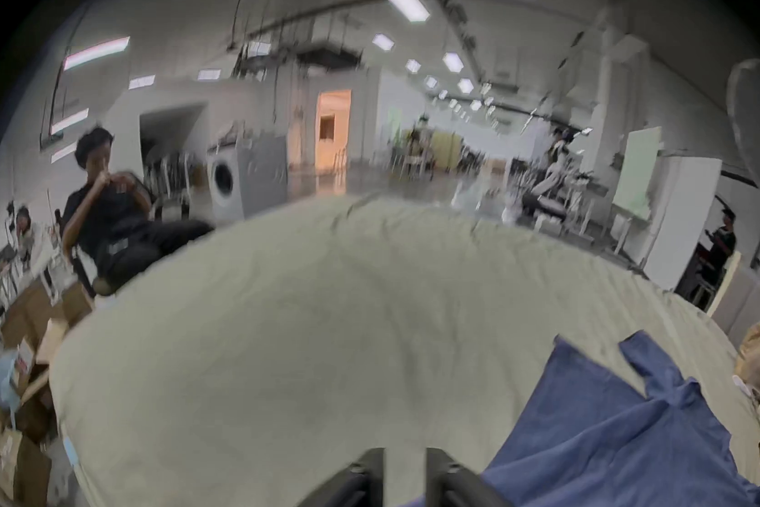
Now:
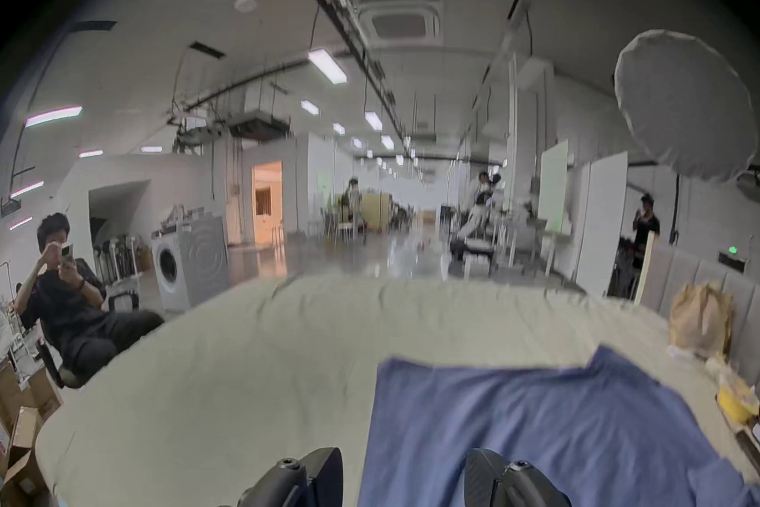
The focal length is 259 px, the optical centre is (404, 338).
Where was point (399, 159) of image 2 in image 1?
[475, 104]
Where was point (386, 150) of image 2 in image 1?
[462, 94]
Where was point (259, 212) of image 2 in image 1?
[323, 137]
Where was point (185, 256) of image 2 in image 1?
[242, 170]
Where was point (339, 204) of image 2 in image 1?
[409, 138]
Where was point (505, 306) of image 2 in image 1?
[600, 278]
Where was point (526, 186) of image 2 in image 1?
[608, 160]
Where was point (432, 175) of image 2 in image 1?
[508, 126]
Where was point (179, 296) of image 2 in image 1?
[233, 207]
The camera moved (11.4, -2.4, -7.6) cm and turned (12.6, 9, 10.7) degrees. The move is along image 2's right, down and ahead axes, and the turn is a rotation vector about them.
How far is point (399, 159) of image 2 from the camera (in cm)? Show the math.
Same point in image 1: (475, 104)
Lens distortion: too large to triangulate
Depth ≈ 605.5 cm
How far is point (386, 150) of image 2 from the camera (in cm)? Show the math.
Same point in image 1: (462, 94)
Lens distortion: too large to triangulate
Depth ≈ 598.1 cm
